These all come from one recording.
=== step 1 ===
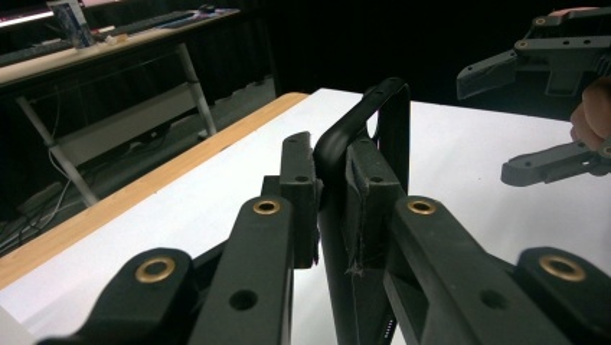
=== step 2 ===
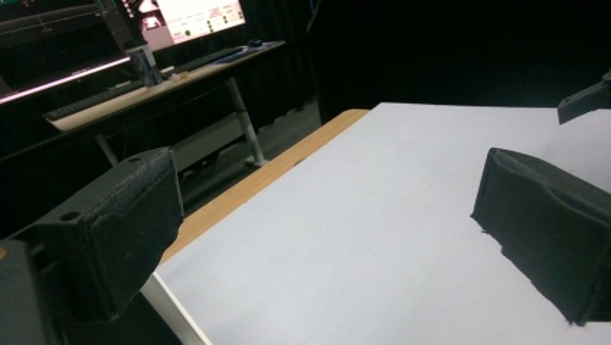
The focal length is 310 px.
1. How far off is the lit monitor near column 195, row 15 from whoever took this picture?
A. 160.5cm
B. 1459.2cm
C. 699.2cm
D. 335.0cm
A. 160.5cm
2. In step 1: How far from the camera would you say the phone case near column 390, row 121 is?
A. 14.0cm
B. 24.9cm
A. 14.0cm
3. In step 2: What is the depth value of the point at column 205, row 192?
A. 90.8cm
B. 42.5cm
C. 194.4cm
C. 194.4cm
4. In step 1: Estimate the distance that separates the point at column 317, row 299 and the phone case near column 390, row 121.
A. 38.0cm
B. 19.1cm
B. 19.1cm
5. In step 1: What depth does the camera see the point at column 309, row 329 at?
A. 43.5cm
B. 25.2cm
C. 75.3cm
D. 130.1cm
B. 25.2cm
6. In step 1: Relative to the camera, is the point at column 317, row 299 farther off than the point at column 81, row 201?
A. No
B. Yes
A. No
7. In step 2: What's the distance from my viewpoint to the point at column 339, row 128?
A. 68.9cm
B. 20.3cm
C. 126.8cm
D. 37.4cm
A. 68.9cm
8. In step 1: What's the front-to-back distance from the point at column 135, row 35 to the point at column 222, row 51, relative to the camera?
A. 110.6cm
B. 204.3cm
A. 110.6cm
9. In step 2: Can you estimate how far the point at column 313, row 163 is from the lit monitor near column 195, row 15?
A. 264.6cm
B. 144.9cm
B. 144.9cm
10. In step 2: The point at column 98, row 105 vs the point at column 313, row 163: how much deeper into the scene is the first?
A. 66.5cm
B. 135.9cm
A. 66.5cm
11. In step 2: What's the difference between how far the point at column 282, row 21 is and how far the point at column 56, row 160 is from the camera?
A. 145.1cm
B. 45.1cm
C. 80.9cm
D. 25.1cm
C. 80.9cm
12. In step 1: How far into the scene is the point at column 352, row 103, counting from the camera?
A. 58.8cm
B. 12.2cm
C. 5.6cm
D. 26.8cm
A. 58.8cm
